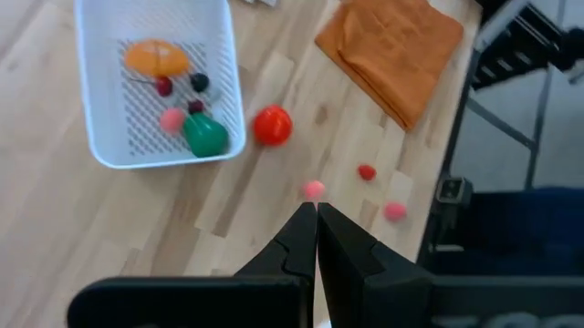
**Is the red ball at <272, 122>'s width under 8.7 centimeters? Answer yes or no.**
yes

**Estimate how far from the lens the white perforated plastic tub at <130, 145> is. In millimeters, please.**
360 millimeters

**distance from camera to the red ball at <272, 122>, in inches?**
15.5 inches

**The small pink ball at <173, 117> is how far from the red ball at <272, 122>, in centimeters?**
12.2 centimeters

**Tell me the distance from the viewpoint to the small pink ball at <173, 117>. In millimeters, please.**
356 millimeters

